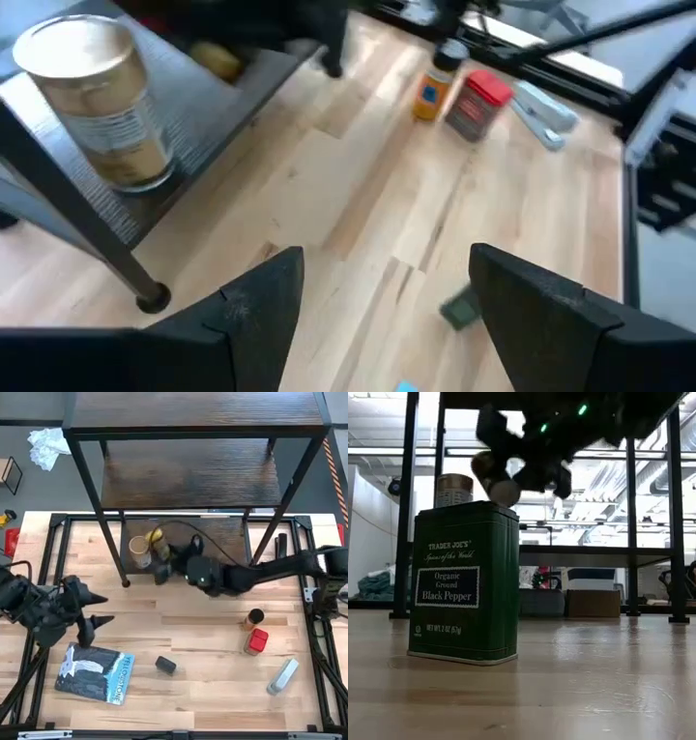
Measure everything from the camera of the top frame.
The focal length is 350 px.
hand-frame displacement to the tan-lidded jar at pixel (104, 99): Left: 15.4 cm; up: 4.1 cm; forward: 11.4 cm
